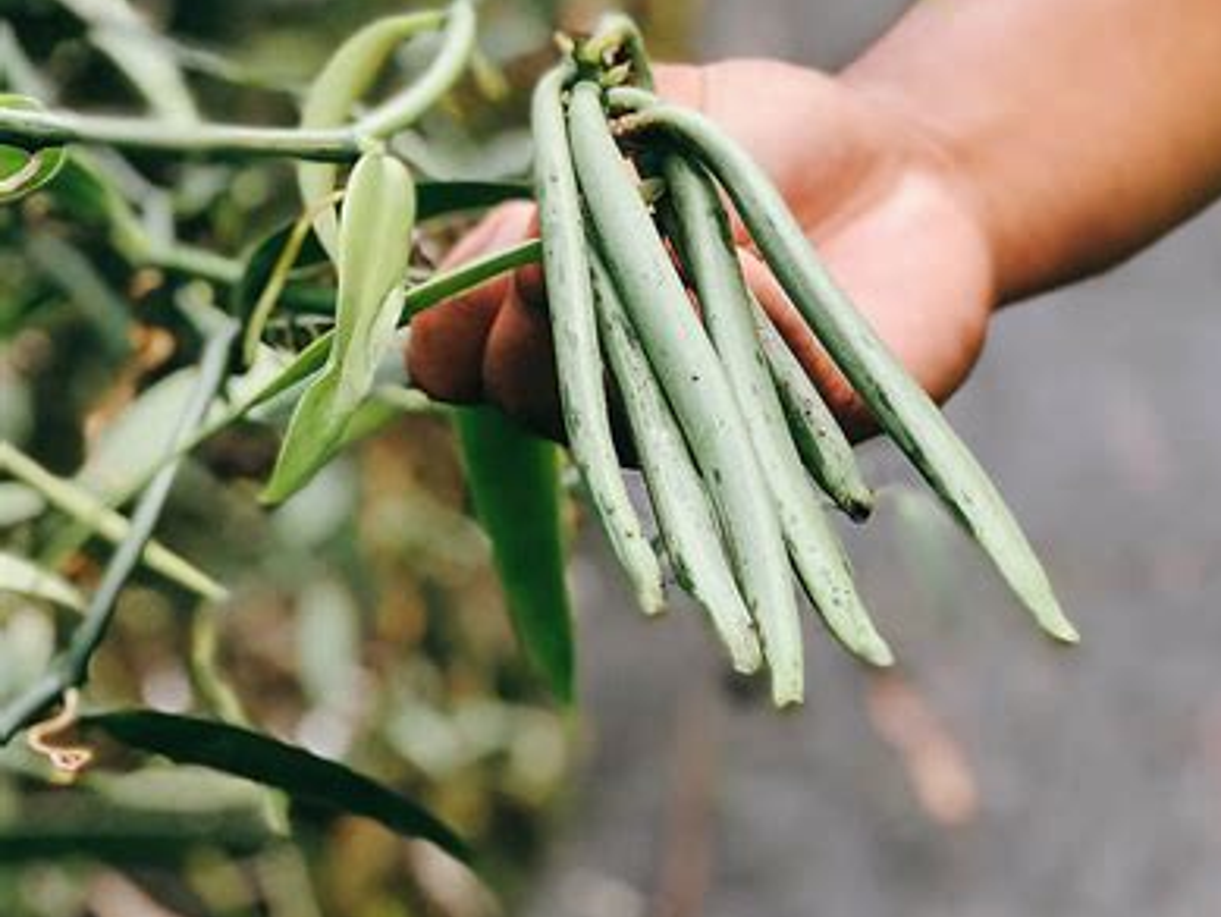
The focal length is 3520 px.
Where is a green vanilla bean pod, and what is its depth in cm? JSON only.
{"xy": [688, 384], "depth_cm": 81.8}
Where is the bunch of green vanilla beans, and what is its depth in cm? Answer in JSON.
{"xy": [723, 372], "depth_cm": 82.7}
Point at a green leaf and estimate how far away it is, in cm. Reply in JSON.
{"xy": [277, 770], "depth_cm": 92.3}
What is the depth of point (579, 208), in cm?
84.1
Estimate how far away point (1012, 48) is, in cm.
116.5
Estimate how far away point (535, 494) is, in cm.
97.6
